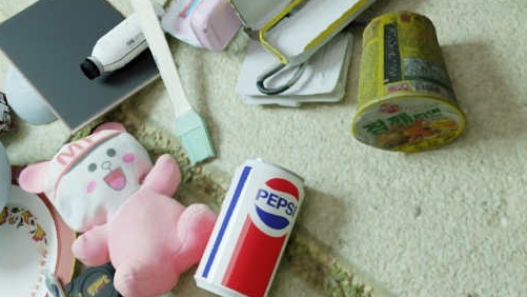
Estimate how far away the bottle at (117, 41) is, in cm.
110.0
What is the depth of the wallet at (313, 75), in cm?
100.1
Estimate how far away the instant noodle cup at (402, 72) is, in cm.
90.4
